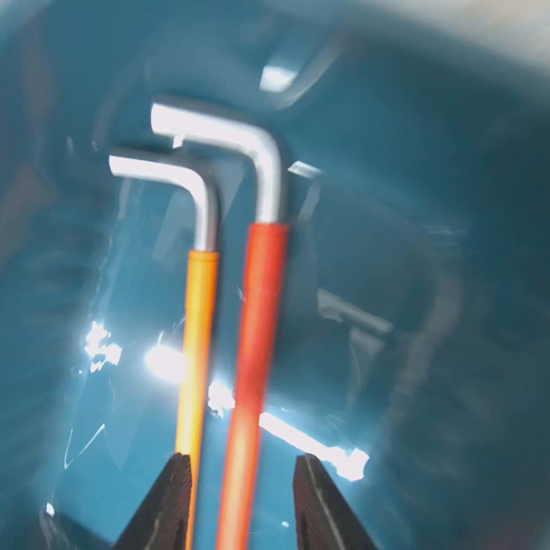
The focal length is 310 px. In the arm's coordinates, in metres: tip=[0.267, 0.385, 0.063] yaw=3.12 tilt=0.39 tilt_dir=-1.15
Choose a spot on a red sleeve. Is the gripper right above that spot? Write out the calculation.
Red sleeve: pixel (259, 284)
Going straight down, the gripper lands at: (260, 408)
Error right in the image ≈ 0.000 m
Error up in the image ≈ 0.048 m
Image right, in the arm's axes = (cos(yaw), sin(yaw)) = (cos(3.12), sin(3.12)) = (-1.000, 0.022)
Image up, in the arm's axes = (-sin(yaw), cos(yaw)) = (-0.022, -1.000)
Move = error right · image right + error up · image up = 0.000 · (-1.000, 0.022) + 0.048 · (-0.022, -1.000) = (-0.001, -0.048) m
Target = tip + move = (0.267, 0.385) + (-0.001, -0.048) = (0.266, 0.337) m
Length of the move = √((-0.001)² + (-0.048)²) = 0.048 m
Lined up (within 0.02 m)? 0.048 ≥ 0.02, so no
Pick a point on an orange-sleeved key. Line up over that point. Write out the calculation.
Orange-sleeved key: pixel (200, 309)
Going straight down, the gripper lands at: (260, 408)
Error right in the image ≈ -0.024 m
Error up in the image ≈ 0.037 m
Image right, in the arm's axes = (cos(yaw), sin(yaw)) = (cos(3.12), sin(3.12)) = (-1.000, 0.022)
Image up, in the arm's axes = (-sin(yaw), cos(yaw)) = (-0.022, -1.000)
Move = error right · image right + error up · image up = -0.024 · (-1.000, 0.022) + 0.037 · (-0.022, -1.000) = (0.023, -0.038) m
Target = tip + move = (0.267, 0.385) + (0.023, -0.038) = (0.290, 0.347) m
Length of the move = √(0.023² + (-0.038)²) = 0.044 m
Lined up already (within 0.02 m)? 0.044 ≥ 0.02, so no
